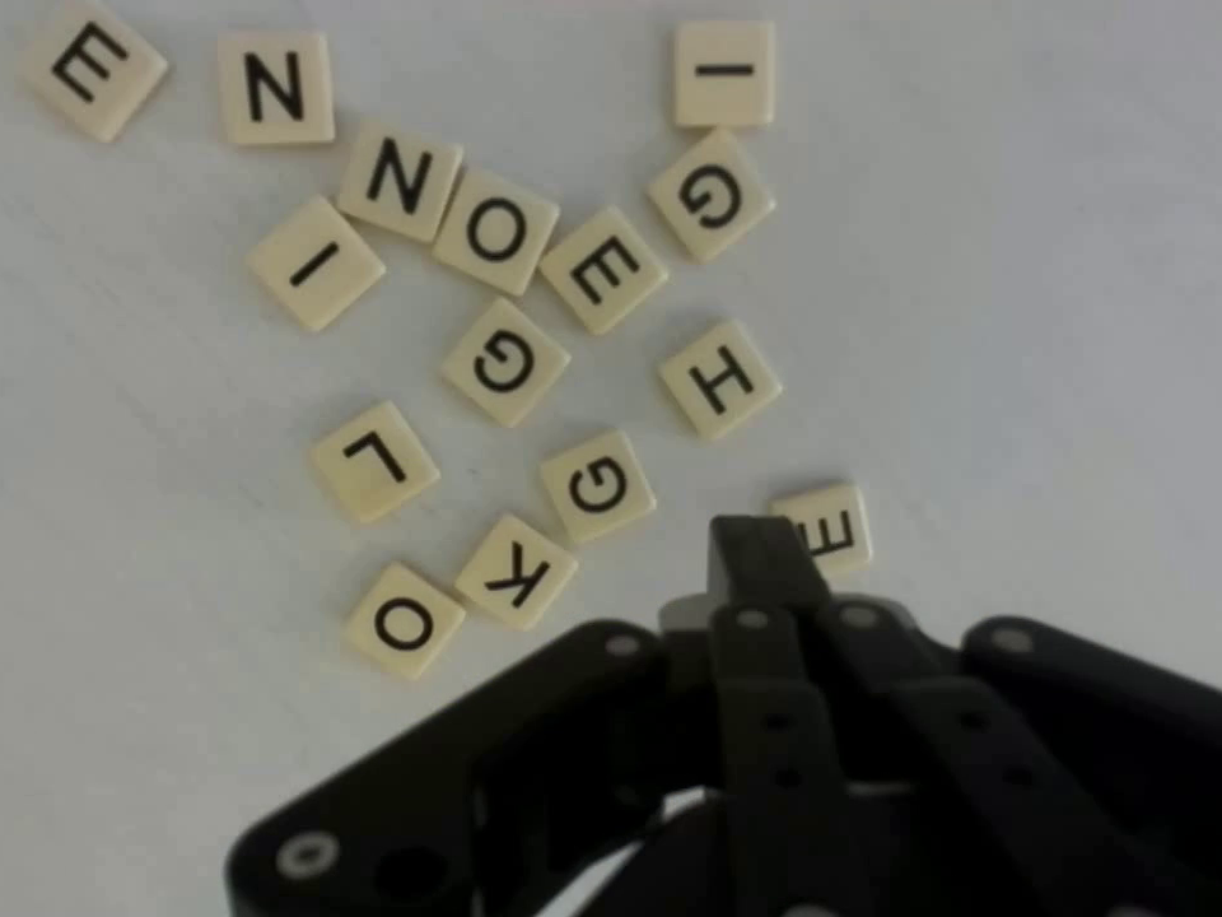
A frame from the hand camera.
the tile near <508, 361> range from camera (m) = 0.180
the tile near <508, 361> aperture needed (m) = 0.019
